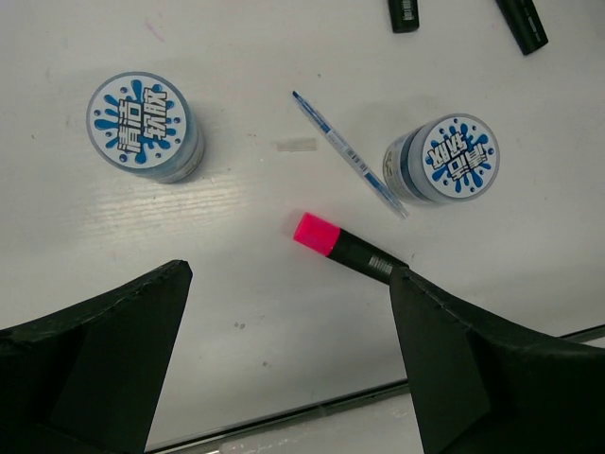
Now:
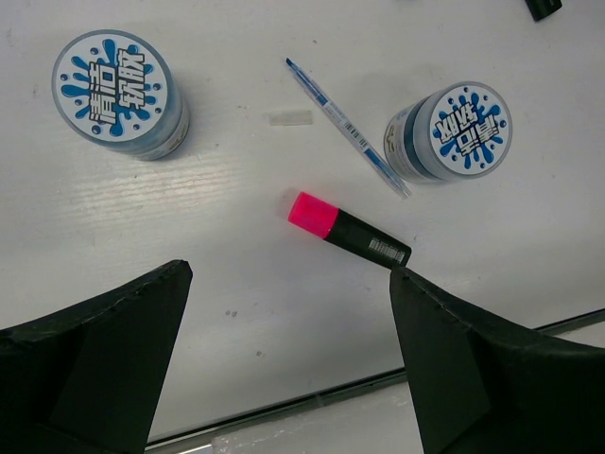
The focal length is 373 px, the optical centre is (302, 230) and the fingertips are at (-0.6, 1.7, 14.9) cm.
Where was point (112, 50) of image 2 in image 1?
[139, 89]
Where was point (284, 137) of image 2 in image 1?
[290, 162]
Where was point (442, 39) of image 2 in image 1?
[437, 72]
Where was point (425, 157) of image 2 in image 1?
[419, 181]
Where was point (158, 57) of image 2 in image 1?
[179, 94]
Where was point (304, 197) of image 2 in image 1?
[309, 217]
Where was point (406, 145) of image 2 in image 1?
[402, 170]
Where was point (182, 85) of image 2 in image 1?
[199, 116]
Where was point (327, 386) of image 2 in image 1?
[330, 397]
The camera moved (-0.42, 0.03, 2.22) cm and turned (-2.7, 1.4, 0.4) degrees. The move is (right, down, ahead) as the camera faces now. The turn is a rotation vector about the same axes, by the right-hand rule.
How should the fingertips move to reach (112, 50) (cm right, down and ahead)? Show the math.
Same point in image 1: (139, 89)
Lens distortion: small
With the camera's turn undone = (139, 89) rotated by (2.7, -1.4, -0.4) degrees = (124, 68)
Shift in y = 68 - 50 = 18 px
Pixels from centre = 68 - 230 = -162 px
Depth = (focal length * move down - pixels from centre * move ahead) / shift = (373 * 0.03 - (-162) * 2.22) / 18 = (11.19 - (-359.64)) / 18 = 370.83 / 18 = 20.6 cm
Right of the camera ~ -10.6 cm
Down from the camera ~ -10.1 cm
From the fingertips = (right, down, depth) - fingertips = (-10.6, -10.1, 20.6) - (-0.6, 1.7, 14.9) = (-10.0, -11.8, 5.7) cm
Would the fingertips close on that exact spot? no
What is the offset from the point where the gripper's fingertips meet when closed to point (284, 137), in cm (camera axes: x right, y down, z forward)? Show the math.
Same point in image 1: (290, 162)
Lens distortion: small
With the camera's turn undone = (290, 162) rotated by (2.7, -1.4, -0.4) degrees = (280, 144)
Shift in y = 144 - 137 = 7 px, too small to triangulate
Depth by eye ~ 29.0 cm
Right of the camera = (x - centre x) * depth / focal length = (284 - 302) * 29.0 / 373 = -1.4 cm
Down from the camera = (y - centre y) * depth / focal length = (137 - 230) * 29.0 / 373 = -7.2 cm
From the fingertips = (right, down, depth) - fingertips = (-1.4, -7.2, 29.0) - (-0.6, 1.7, 14.9) = (-0.8, -8.9, 14.1) cm
Would the fingertips close on that exact spot? no
